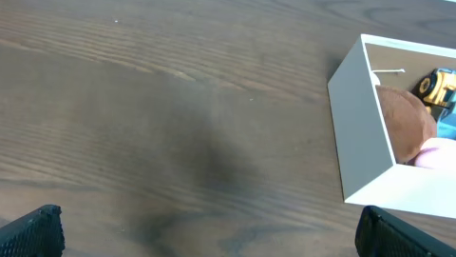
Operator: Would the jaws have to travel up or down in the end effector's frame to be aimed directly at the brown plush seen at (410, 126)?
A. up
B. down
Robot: B
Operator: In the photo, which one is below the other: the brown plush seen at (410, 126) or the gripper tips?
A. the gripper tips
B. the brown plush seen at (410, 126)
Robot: A
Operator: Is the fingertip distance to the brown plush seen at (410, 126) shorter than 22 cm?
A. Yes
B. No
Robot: B
